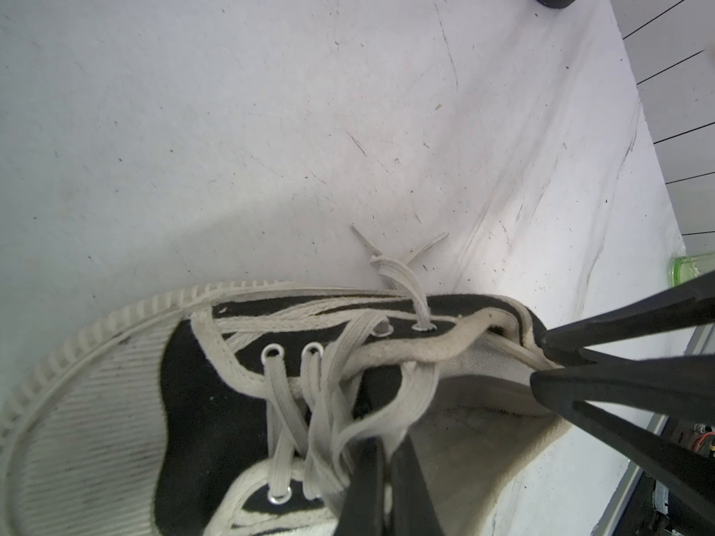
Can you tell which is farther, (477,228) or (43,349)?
(477,228)

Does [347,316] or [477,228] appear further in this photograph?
[477,228]

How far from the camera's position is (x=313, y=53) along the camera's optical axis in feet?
0.58

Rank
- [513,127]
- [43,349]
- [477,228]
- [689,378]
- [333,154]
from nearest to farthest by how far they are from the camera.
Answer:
[689,378] < [43,349] < [333,154] < [477,228] < [513,127]

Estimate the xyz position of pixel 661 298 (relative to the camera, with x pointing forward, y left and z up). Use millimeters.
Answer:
(103, -112, -11)

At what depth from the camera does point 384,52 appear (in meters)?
0.20

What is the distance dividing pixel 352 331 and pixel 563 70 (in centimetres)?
33.1

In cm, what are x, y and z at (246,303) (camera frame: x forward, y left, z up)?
(13.5, 4.8, -1.5)

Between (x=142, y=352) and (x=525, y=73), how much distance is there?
326 mm

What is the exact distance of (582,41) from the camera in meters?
0.29

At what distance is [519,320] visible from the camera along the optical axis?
13.6 cm

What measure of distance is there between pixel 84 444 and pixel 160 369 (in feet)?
0.10

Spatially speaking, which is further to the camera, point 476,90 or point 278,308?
point 476,90

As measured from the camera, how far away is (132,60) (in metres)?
0.14

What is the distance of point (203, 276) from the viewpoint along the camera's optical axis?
14.9 centimetres

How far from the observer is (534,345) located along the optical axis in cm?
13.6

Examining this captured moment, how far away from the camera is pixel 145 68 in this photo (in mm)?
145

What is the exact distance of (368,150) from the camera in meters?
0.19

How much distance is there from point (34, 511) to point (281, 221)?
13.1 centimetres

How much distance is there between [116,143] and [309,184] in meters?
0.09

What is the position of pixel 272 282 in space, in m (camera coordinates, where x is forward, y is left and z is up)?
(0.156, 0.042, -0.007)

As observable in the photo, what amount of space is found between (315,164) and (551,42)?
271mm

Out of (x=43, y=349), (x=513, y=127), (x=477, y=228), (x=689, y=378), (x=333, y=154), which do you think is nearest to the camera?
(x=689, y=378)
